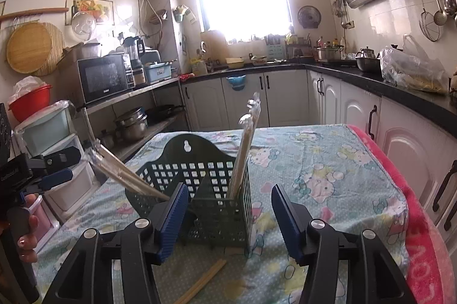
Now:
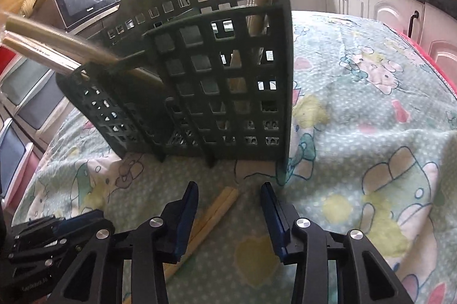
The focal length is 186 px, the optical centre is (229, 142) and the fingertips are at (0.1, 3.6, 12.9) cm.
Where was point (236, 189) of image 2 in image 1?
[225, 260]
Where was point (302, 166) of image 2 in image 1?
[256, 249]
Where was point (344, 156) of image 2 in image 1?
[278, 244]
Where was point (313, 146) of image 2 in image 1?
[262, 240]
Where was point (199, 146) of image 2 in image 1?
[207, 240]
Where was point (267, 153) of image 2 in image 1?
[239, 244]
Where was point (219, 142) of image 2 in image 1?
[216, 238]
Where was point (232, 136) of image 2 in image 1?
[223, 236]
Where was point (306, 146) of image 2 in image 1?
[259, 241]
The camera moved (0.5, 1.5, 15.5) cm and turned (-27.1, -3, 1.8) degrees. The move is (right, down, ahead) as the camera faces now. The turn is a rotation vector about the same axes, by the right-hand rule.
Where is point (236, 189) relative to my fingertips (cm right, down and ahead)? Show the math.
Same point in image 1: (225, 260)
Lens distortion: too large to triangulate
Estimated depth ≈ 12.2 cm
Right of the camera = (x − centre x) × depth ÷ focal length = (236 − 229) × 12.2 ÷ 186 = 0.5 cm
Down from the camera = (y − centre y) × depth ÷ focal length = (189 − 142) × 12.2 ÷ 186 = 3.1 cm
Offset = (right, down, depth) − fingertips = (0.5, 3.1, 12.2) − (0.1, 3.6, 12.9) = (0.4, -0.5, -0.7) cm
Is that point where the fingertips would close? yes
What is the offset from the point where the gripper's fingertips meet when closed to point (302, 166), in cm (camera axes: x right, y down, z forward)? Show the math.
Same point in image 1: (256, 249)
Lens distortion: large, but it has little effect on this depth
With the camera's turn undone = (256, 249) rotated by (27.1, 3, -1.8) degrees = (264, 151)
Shift in x = 264 − 302 = -38 px
Pixels from centre = 264 − 229 = 35 px
Depth = (focal length × move right − pixels from centre × move ahead) ÷ shift = (186 × 0.5 − 35 × 15.5) ÷ (-38) = (93 − 542.5) ÷ (-38) = -449.5 ÷ (-38) = 11.8 cm
Right of the camera ≈ 4.9 cm
Down from the camera ≈ 1.6 cm
Offset = (right, down, depth) − fingertips = (4.9, 1.6, 11.8) − (0.1, 3.6, 12.9) = (4.8, -2.0, -1.1) cm
Is that point where the fingertips would close? no
